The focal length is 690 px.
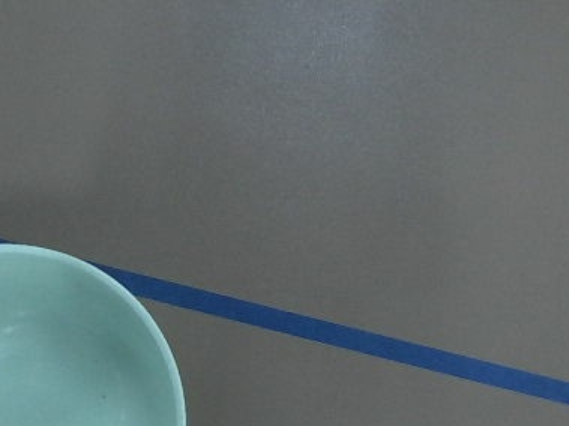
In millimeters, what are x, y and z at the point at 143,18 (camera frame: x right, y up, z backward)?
(-66, 91, -327)

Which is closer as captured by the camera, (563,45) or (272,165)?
(272,165)

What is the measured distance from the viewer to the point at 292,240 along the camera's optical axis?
0.319 metres

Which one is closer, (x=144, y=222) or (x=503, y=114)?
(x=144, y=222)

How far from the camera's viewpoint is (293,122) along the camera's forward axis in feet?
1.071

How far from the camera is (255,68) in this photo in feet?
1.077

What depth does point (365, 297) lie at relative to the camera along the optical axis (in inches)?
12.52

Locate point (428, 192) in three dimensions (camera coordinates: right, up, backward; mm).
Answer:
(67, 9, -328)

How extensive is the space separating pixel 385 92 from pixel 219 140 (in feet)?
0.267

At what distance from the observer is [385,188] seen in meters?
0.326

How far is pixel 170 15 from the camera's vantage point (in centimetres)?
32.8

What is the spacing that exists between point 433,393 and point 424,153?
111mm

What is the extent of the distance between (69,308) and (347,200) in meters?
0.133

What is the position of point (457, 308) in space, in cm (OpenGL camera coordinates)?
(7.9, -4.4, -32.1)

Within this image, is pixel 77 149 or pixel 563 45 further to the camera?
pixel 563 45

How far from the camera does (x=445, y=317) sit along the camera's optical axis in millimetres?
320

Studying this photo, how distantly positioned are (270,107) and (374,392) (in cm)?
14.0

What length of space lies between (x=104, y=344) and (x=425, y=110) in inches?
7.16

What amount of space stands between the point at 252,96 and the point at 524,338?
0.168 m

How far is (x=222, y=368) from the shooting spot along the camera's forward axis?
0.308m

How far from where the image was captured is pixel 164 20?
0.328 meters
